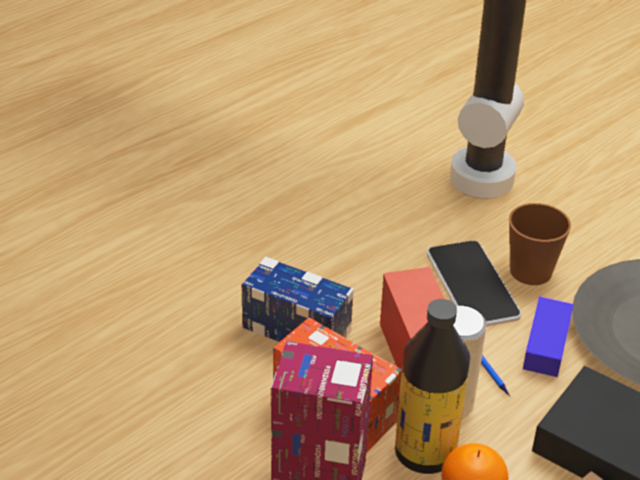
point (384, 227) ↔ the box at (320, 413) distance (m): 0.50
relative depth the phone at (473, 281) wrt the bottle at (432, 391) (m): 0.32
farther item, point (35, 125) vs point (566, 431): point (35, 125)
the box at (320, 413) distance from viewpoint (m): 1.14
